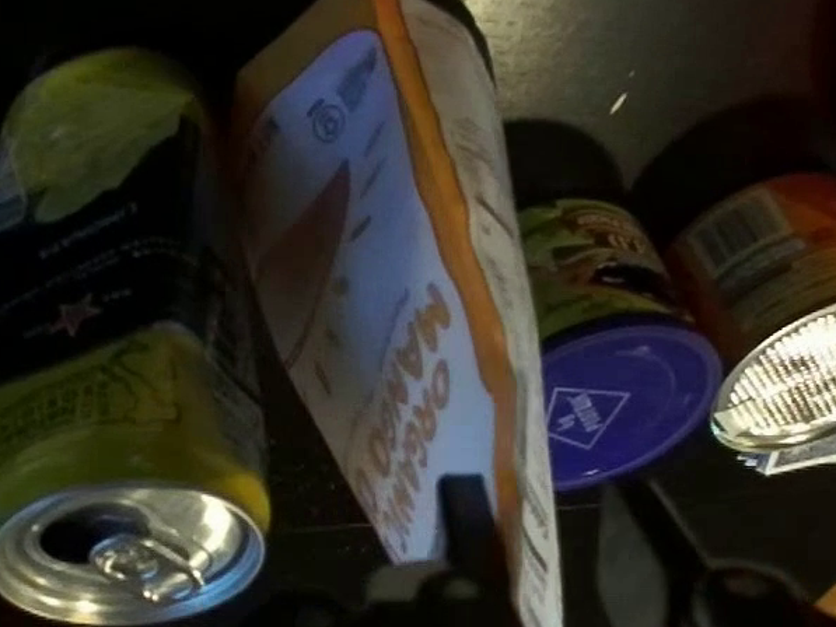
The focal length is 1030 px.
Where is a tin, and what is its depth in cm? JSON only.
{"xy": [780, 289], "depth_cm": 33.3}
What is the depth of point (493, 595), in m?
0.127
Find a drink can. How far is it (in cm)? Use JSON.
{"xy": [115, 358], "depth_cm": 20.2}
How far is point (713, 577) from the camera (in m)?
0.130
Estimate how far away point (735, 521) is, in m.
0.548
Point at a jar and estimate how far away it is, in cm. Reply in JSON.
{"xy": [612, 310], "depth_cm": 30.8}
